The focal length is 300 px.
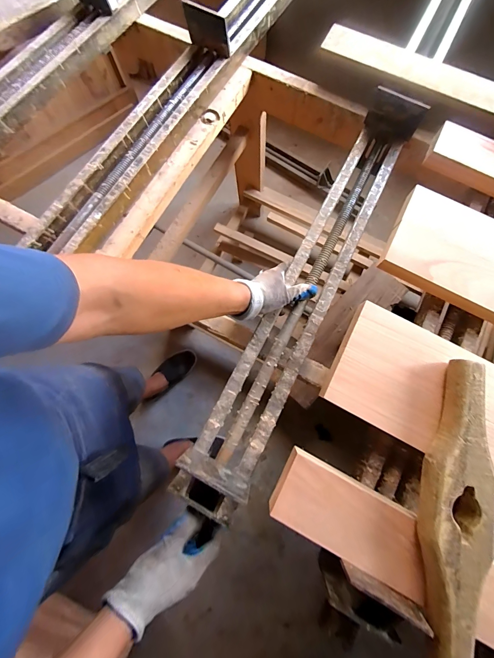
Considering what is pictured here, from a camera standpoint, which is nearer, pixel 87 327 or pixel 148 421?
pixel 87 327

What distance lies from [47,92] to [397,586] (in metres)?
1.166

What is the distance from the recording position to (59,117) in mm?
1340

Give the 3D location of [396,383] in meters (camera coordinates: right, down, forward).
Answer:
(0.244, 0.078, 0.479)

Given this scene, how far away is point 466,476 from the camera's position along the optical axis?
41.4 cm

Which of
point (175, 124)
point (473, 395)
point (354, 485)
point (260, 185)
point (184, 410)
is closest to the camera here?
point (473, 395)

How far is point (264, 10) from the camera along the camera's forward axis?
0.646 m

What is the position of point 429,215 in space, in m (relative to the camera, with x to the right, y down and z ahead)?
(0.350, -0.222, 0.509)

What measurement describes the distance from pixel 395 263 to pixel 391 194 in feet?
3.440

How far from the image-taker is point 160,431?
50.18 inches

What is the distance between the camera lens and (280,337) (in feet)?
1.822

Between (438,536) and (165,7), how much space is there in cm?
136.1

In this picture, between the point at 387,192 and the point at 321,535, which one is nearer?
the point at 321,535

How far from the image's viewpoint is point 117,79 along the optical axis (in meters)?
1.316

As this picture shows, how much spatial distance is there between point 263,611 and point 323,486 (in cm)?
92.5

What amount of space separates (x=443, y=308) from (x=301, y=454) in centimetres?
36.8

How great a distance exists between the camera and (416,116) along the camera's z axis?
0.514 m

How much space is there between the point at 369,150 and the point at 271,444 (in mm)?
1093

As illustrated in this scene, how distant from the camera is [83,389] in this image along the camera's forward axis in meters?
0.623

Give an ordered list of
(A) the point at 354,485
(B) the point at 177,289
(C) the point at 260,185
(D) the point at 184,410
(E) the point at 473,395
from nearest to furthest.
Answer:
1. (B) the point at 177,289
2. (E) the point at 473,395
3. (A) the point at 354,485
4. (C) the point at 260,185
5. (D) the point at 184,410

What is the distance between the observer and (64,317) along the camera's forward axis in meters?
0.264

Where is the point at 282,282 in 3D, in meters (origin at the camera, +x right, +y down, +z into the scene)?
(0.067, -0.093, 0.526)

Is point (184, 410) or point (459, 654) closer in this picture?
point (459, 654)
